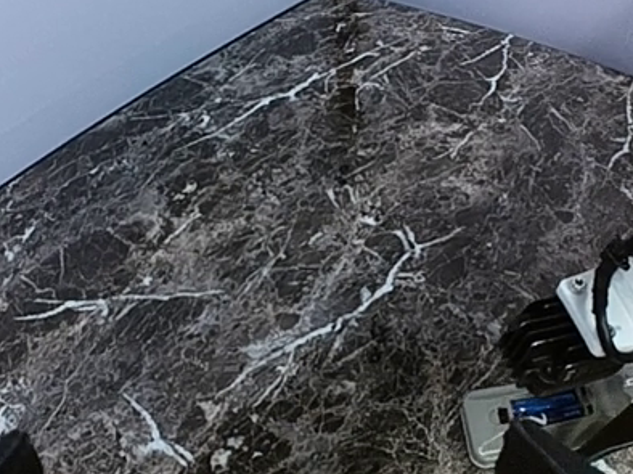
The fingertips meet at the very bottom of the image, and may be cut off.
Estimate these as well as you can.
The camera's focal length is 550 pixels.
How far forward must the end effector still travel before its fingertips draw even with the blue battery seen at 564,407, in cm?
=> 13.3 cm
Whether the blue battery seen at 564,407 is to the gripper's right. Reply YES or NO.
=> YES
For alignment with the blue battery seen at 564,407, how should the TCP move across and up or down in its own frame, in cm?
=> 17.9 cm right; 15.3 cm down
